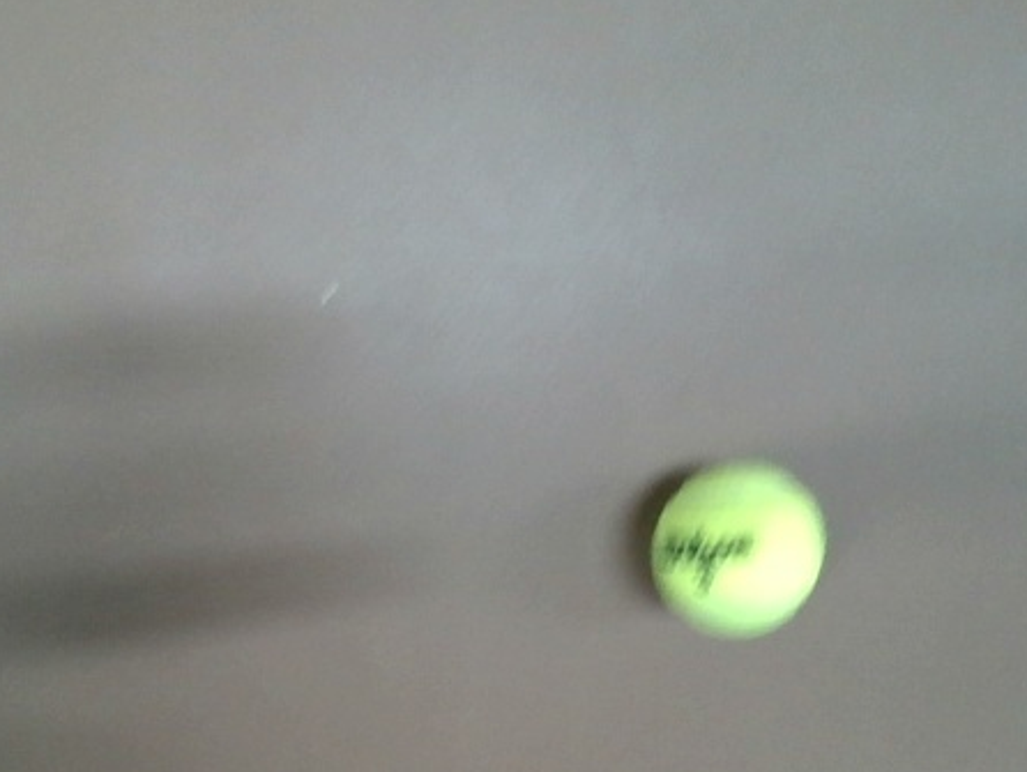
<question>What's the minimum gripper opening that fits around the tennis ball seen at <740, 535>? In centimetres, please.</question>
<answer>6.5 centimetres</answer>
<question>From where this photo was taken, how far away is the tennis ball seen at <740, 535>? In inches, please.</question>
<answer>13.5 inches</answer>
